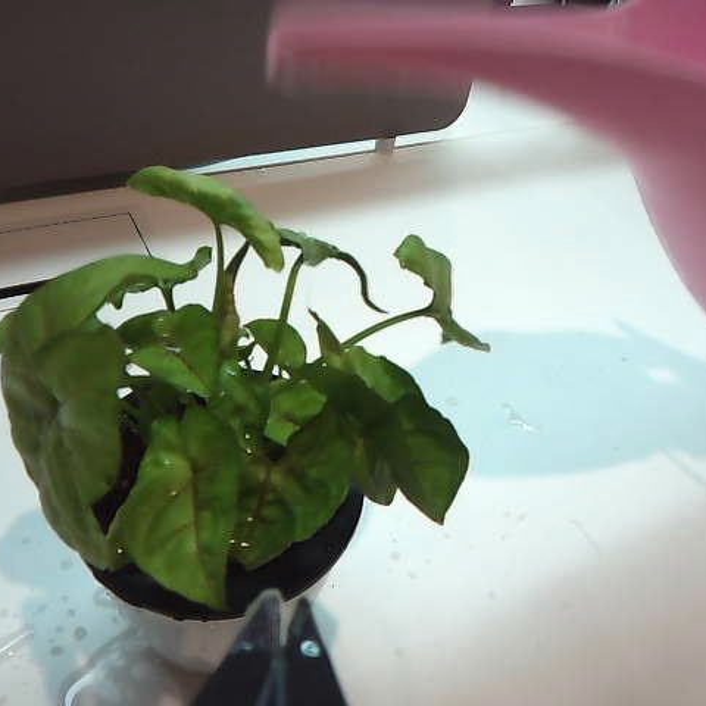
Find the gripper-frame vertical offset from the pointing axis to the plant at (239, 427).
Go 0.051 m down.
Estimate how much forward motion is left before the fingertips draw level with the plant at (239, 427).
0.120 m in the pointing direction.
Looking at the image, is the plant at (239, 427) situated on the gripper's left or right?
The plant at (239, 427)? left.
